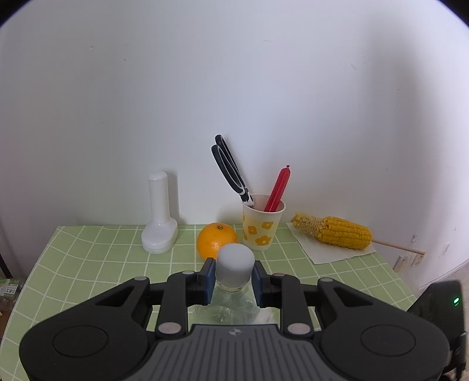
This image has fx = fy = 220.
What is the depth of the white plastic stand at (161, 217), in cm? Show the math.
Actual size: about 13.5 cm
Edges: (157, 254), (167, 175)
Size in the image = sqrt((167 - 157)^2 + (254 - 175)^2) = 80 px
Depth = focal length * actual size / size in the image = 220 * 13.5 / 80 = 37.1 cm
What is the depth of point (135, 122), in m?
0.349
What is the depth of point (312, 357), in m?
0.043
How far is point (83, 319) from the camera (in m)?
0.050
